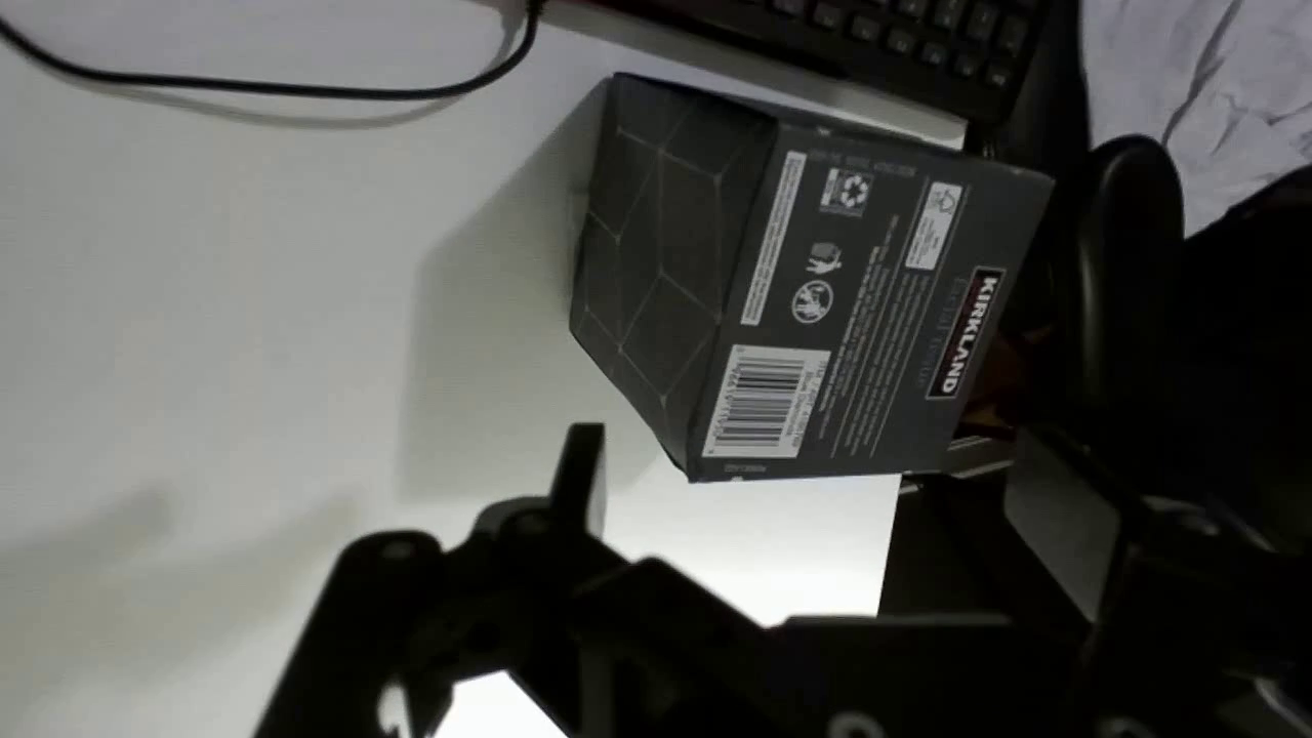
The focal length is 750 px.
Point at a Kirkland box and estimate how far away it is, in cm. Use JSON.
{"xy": [804, 244], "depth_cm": 21.8}
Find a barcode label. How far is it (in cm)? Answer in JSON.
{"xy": [772, 375], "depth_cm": 23.8}
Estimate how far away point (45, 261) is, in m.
0.268
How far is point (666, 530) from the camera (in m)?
0.426
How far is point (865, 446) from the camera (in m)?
0.268
